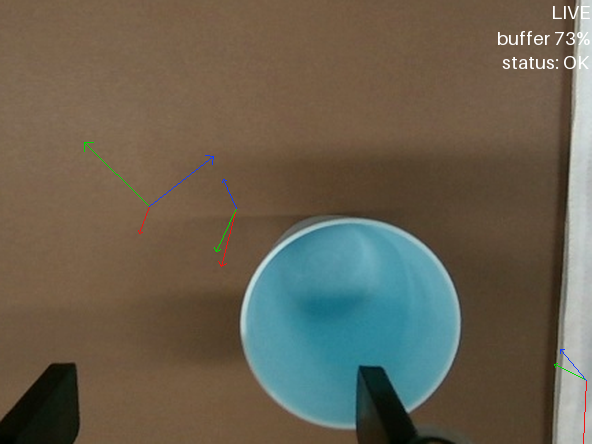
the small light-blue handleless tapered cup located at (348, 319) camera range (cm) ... 26.8
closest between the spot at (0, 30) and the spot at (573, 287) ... spot at (0, 30)
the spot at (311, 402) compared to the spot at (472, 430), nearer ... spot at (311, 402)
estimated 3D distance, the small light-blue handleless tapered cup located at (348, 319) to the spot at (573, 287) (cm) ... 11.4
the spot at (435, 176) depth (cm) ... 26.6
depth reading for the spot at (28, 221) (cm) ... 25.6
